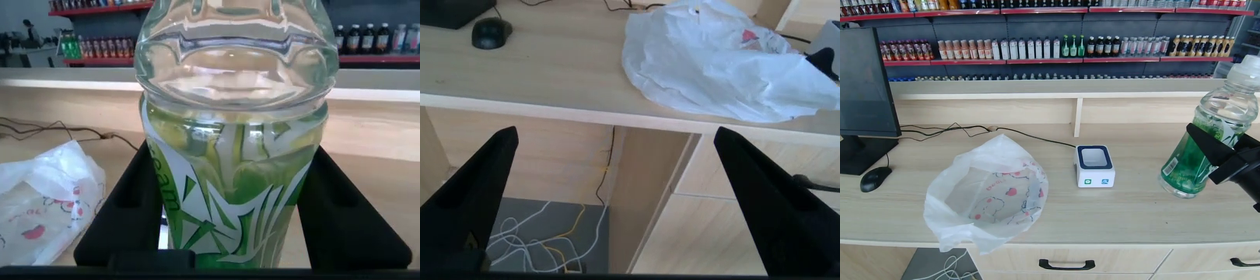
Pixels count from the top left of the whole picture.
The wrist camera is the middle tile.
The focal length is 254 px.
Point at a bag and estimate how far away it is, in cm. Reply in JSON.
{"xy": [724, 57], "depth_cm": 24.3}
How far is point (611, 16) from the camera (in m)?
0.576
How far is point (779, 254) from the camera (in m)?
0.085
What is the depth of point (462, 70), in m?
0.339
